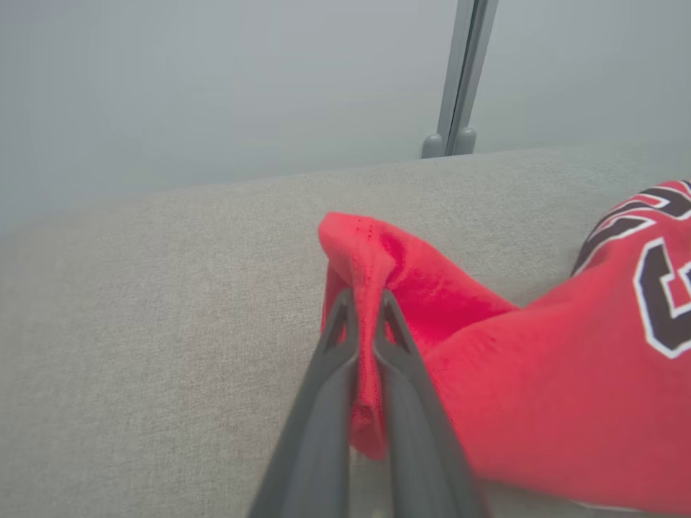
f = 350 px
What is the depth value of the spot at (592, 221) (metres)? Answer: Close to 0.287 m.
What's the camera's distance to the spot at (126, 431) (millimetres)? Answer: Approximately 195 mm.
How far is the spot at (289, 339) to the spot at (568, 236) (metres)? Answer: My estimate is 0.232 m.
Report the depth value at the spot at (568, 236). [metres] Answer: Around 0.275 m.
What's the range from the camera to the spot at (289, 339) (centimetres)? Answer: 22.6 cm.
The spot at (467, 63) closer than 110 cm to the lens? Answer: yes
